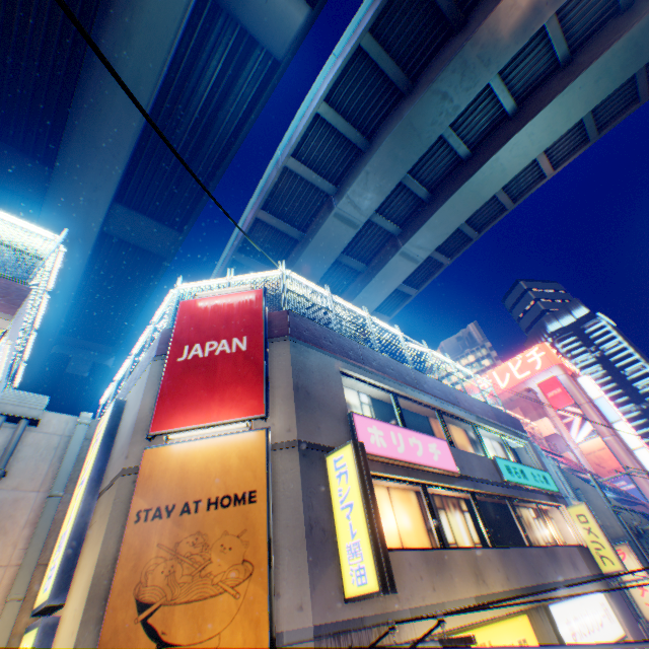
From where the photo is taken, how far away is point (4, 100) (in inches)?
600

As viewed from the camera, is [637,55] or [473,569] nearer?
[473,569]

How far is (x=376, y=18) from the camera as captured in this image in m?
14.3

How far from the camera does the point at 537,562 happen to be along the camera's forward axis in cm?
1060

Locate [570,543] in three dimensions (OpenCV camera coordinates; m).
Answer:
(10.99, 9.77, 14.51)

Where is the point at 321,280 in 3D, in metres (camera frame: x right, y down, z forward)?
(-0.19, -3.31, 24.38)

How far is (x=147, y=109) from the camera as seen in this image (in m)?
15.0

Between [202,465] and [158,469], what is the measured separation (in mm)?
909

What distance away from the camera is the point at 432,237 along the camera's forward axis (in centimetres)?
2098

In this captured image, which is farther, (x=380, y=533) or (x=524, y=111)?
(x=524, y=111)

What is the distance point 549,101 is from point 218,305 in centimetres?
1886

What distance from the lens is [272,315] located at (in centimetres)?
962

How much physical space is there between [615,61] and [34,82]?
26.9 metres

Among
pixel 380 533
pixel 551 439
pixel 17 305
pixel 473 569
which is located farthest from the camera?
pixel 551 439

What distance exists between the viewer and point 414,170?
1911cm

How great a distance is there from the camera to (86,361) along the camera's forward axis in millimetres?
27266

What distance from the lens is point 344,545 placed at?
237 inches

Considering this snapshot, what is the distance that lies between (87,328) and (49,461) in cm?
2134

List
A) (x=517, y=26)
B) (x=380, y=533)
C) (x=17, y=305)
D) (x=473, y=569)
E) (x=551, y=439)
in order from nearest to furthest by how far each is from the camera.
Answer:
(x=380, y=533) < (x=17, y=305) < (x=473, y=569) < (x=517, y=26) < (x=551, y=439)

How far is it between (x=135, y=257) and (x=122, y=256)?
853 mm

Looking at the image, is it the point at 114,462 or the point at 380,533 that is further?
the point at 114,462

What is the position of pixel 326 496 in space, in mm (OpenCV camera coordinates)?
(31, 3522, 6648)

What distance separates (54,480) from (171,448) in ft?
15.7
